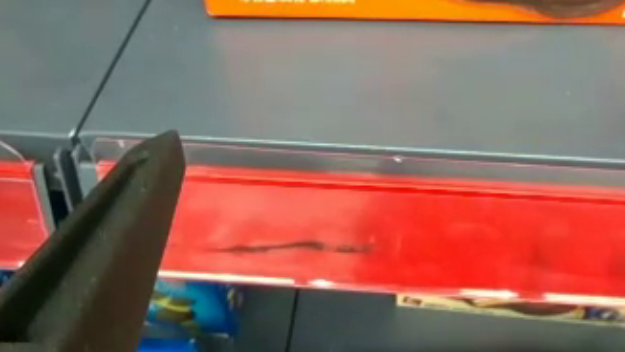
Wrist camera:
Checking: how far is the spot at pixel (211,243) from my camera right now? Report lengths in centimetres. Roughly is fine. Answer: I'd say 21cm.
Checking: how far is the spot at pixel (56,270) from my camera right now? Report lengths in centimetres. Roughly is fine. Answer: It's 9cm away.
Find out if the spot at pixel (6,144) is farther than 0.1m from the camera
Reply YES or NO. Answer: YES
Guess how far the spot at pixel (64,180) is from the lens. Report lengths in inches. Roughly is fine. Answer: I'd say 8in.
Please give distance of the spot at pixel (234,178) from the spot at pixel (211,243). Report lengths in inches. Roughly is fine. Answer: Straight line: 1in.
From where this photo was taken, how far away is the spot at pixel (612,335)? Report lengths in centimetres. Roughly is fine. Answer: It's about 55cm away.
